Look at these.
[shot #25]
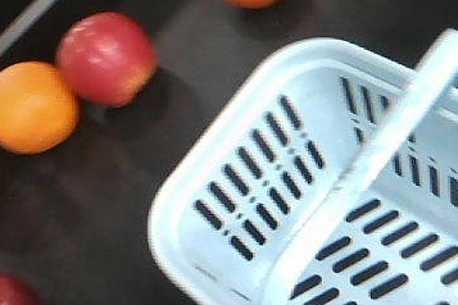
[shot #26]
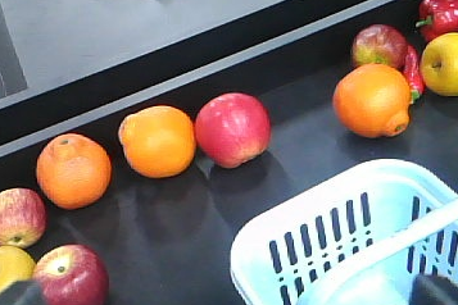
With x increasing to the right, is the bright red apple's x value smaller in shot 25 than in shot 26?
yes
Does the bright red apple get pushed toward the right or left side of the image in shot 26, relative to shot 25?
right
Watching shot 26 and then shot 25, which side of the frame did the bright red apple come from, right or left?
right
